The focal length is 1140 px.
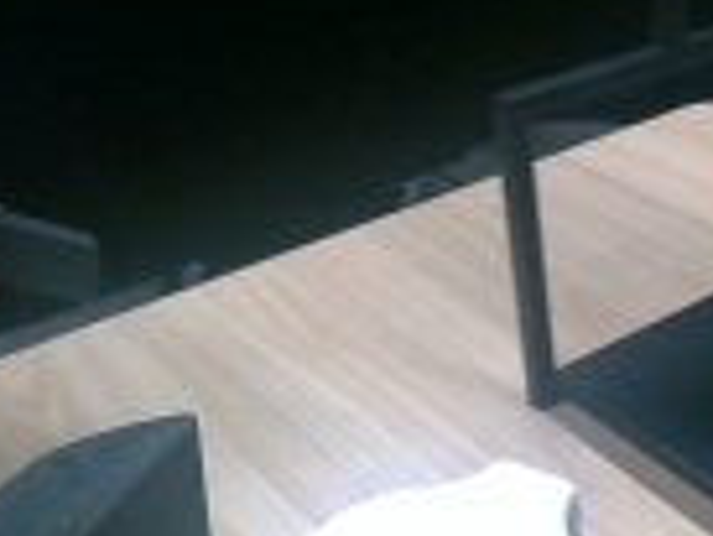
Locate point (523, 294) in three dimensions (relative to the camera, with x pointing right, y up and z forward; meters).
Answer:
(0.074, -0.011, 0.499)

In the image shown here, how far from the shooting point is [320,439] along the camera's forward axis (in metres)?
0.537

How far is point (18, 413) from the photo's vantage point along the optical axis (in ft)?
1.960

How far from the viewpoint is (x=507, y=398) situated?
1.766 feet

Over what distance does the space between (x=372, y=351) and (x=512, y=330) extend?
0.073 m

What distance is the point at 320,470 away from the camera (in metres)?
0.517

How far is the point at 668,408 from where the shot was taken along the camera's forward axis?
0.489 m

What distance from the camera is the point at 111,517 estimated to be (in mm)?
82

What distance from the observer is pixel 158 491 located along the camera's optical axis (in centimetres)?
8.8

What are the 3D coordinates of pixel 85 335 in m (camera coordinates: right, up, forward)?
(-0.140, -0.039, 0.658)

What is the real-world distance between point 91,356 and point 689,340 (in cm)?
31.3

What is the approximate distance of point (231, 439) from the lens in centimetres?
54.9

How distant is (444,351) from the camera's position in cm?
58.5

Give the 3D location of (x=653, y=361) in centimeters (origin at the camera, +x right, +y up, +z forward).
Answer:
(14.0, -4.4, 52.5)
